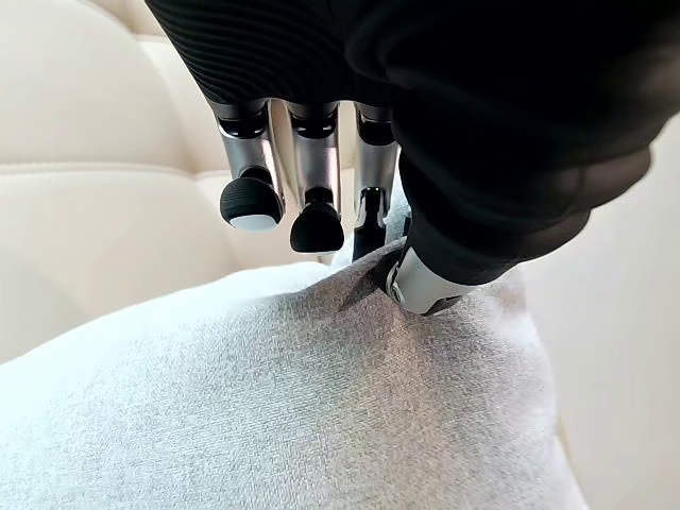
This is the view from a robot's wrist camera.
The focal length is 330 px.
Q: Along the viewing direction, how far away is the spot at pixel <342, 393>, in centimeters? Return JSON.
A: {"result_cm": 10.7}
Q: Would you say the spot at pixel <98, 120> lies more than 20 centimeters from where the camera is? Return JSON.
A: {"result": true}
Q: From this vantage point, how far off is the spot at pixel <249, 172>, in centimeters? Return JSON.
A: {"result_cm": 13.0}
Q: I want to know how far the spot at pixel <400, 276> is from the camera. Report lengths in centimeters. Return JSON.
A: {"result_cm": 10.9}
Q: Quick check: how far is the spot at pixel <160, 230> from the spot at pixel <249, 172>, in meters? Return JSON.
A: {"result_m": 0.306}
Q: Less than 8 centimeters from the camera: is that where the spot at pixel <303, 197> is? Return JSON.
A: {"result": false}
